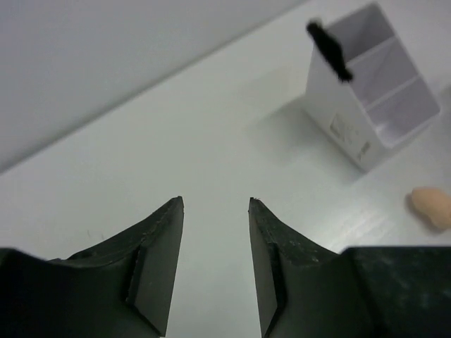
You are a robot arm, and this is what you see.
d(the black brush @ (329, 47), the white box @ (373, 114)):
116 millimeters.
